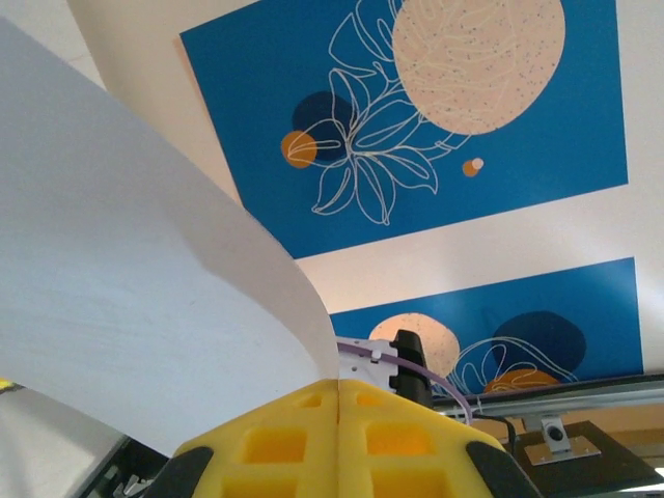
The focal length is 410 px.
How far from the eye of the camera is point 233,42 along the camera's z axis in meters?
0.641

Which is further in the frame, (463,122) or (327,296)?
(327,296)

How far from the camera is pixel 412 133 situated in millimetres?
648

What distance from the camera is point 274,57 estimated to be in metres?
0.641

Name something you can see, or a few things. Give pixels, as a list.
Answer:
- lifted sheet (135, 280)

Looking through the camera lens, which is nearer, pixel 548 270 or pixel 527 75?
pixel 527 75

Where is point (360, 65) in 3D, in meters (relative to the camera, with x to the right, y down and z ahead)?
(0.043, -0.281, 0.625)

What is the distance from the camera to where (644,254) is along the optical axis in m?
0.657

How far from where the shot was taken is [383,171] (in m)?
0.677

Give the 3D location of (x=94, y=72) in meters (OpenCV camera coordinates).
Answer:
(-0.372, -0.276, 0.631)

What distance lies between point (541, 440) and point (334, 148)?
68.2 cm

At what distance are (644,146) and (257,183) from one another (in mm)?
611

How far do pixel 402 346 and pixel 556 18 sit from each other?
1.662 ft

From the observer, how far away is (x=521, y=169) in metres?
0.641

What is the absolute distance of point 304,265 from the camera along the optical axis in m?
0.763

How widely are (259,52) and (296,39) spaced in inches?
2.43

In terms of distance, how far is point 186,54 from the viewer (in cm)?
65.9

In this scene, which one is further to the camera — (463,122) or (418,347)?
(463,122)
